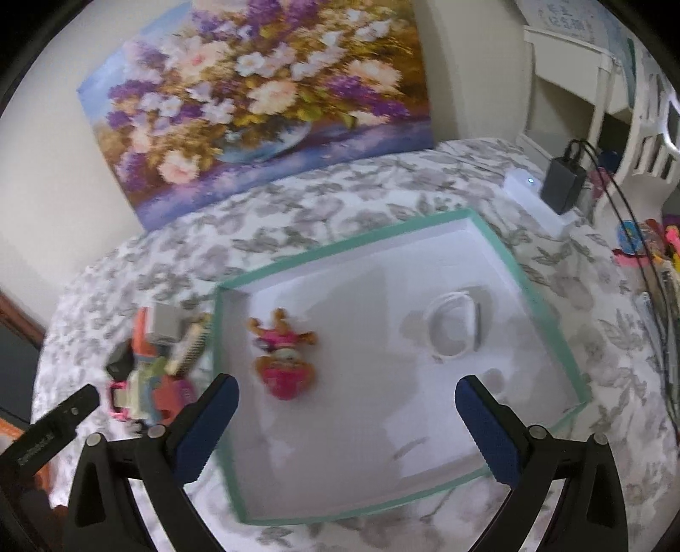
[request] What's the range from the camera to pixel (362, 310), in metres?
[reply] Around 0.244 metres
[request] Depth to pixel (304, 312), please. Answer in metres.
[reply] Around 0.253 metres
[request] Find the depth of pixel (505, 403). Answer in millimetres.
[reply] Around 174 millimetres
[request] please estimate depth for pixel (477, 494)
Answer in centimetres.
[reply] Around 14.2 centimetres
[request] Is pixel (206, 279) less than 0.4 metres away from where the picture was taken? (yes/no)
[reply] Yes
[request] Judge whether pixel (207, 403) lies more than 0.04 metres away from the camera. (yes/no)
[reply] Yes
